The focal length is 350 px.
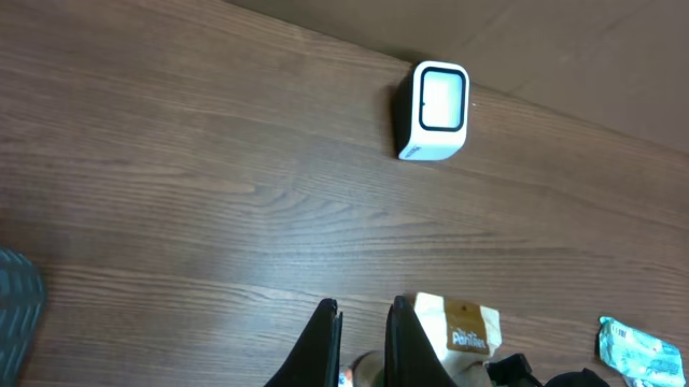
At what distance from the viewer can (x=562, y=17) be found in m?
0.45

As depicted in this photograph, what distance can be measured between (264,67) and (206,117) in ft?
0.37

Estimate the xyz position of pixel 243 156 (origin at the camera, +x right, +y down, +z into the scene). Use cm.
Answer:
(-13.2, -4.9, 45.4)

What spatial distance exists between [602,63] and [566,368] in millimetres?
471

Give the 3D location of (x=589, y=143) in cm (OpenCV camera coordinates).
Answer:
(47.2, -9.8, 67.1)

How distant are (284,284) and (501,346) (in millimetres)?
334

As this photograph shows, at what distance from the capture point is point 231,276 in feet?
1.37

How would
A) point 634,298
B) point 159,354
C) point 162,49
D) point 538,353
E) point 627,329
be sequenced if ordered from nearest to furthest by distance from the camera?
point 159,354, point 162,49, point 538,353, point 627,329, point 634,298

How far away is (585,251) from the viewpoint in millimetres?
605

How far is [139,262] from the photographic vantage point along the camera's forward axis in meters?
0.39

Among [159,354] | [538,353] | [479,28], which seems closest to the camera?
[159,354]

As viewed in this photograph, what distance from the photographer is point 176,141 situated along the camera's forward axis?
1.415 feet

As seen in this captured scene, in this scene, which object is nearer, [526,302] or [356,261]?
[356,261]

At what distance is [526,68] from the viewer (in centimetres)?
55.4

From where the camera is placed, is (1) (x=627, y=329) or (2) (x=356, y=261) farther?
(1) (x=627, y=329)

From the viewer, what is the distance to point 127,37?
44.1 centimetres

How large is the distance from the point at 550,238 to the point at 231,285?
513 mm

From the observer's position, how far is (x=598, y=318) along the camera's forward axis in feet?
1.91

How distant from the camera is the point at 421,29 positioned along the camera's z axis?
0.51m

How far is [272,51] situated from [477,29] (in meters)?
0.29

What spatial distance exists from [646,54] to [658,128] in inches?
10.18

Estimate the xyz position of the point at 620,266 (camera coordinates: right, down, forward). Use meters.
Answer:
(0.496, 0.130, 0.624)
